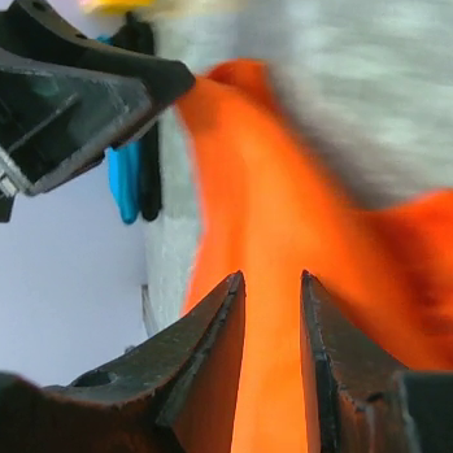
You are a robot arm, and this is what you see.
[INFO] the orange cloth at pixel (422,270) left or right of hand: Right
